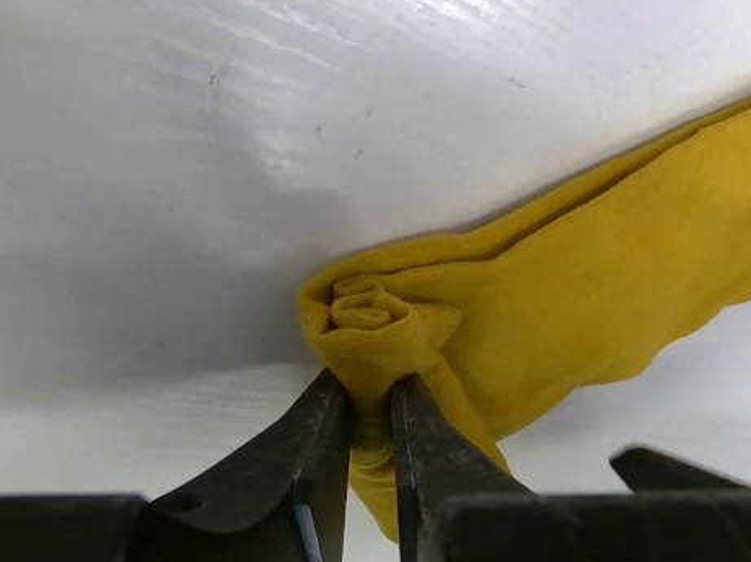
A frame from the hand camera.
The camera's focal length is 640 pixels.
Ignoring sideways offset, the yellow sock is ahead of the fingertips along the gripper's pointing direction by three centimetres.
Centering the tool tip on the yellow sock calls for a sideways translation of four centimetres right.
